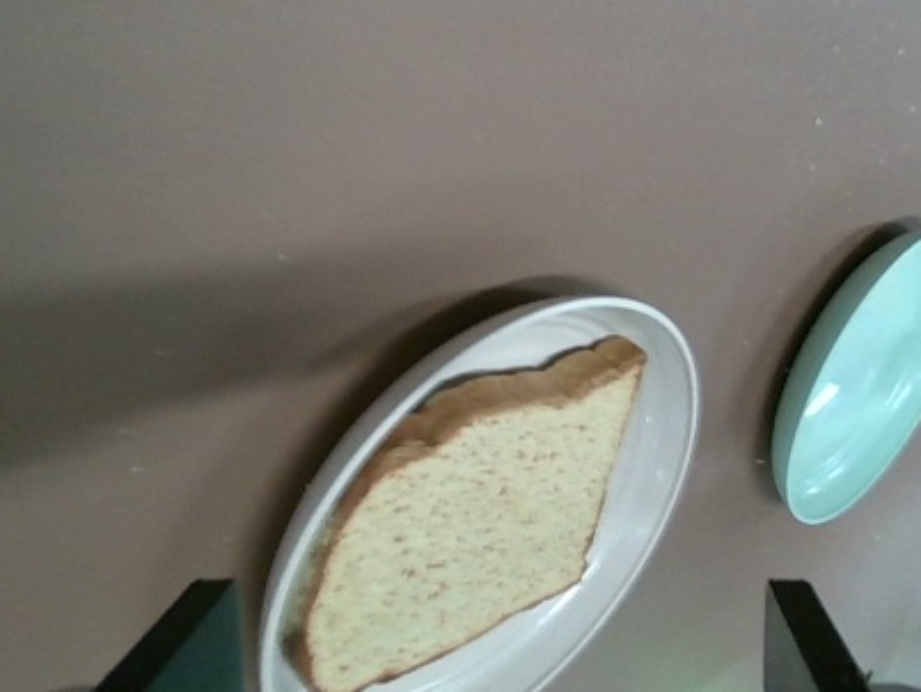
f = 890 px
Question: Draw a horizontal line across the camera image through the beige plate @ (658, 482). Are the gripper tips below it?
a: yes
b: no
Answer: a

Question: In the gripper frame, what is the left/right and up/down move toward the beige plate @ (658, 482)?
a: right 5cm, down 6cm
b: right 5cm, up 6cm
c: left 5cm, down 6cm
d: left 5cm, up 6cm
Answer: a

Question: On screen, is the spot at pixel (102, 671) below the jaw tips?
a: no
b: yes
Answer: b

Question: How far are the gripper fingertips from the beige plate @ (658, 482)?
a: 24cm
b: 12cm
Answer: a

